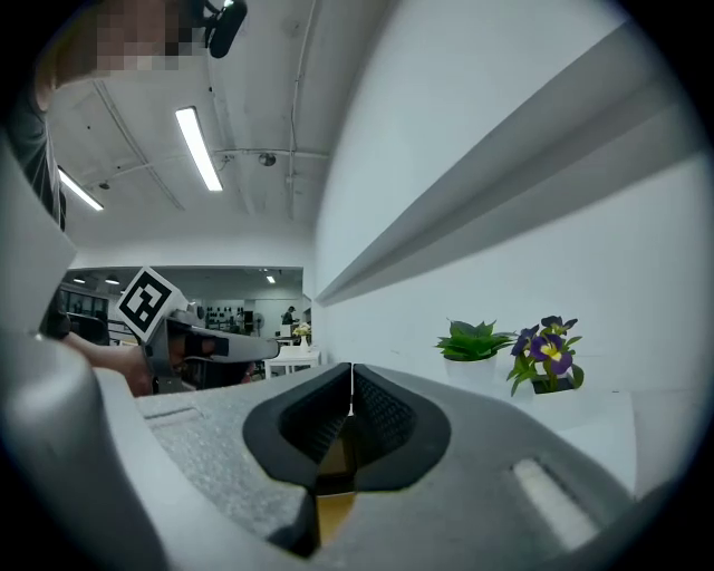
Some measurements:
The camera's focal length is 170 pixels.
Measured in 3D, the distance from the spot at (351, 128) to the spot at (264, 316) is 4.1 meters.
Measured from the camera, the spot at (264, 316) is 3.8 meters away.
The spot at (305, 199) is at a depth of 2.6 meters.
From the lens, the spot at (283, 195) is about 2.5 meters away.
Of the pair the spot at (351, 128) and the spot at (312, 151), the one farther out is the spot at (312, 151).
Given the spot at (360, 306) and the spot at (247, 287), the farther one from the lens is the spot at (247, 287).
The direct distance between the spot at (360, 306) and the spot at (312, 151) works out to 1.9 meters.
